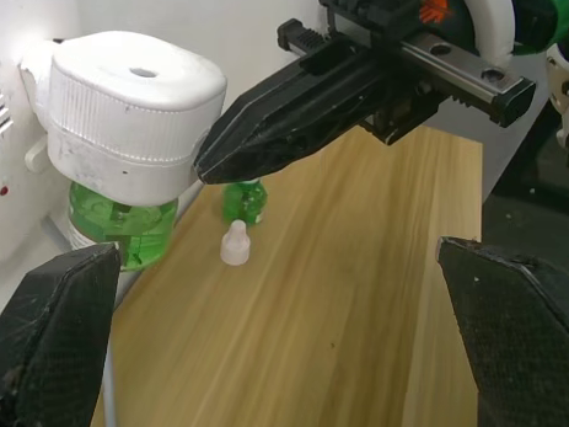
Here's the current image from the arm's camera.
<question>Tell me: the surface at (26, 156) or the white cap at (236, 245), which is nearer the camera?</question>
<answer>the surface at (26, 156)</answer>
<question>I want to know how far the surface at (425, 387) is from the camera. No need to be exact.</question>
<answer>383 mm</answer>
<question>Work out how far the surface at (359, 28) is from the camera's viewpoint. No need to be exact.</question>
<answer>175 mm</answer>
<question>What's the depth of the surface at (407, 116) in this frame? No need to be exact.</question>
<answer>195 mm</answer>
<question>Now find how far the white cap at (236, 245) is from the surface at (425, 387). No need to be exact.</question>
<answer>193 mm</answer>
<question>The surface at (78, 69) vs the surface at (508, 336), which is nearer the lens?</question>
<answer>the surface at (508, 336)</answer>
<question>What's the distance to the surface at (81, 315) from the camera position? No need to be exact.</question>
<answer>76 mm</answer>
<question>How far off is the surface at (508, 336) from the surface at (78, 69)? No need to be exact.</question>
<answer>128 mm</answer>
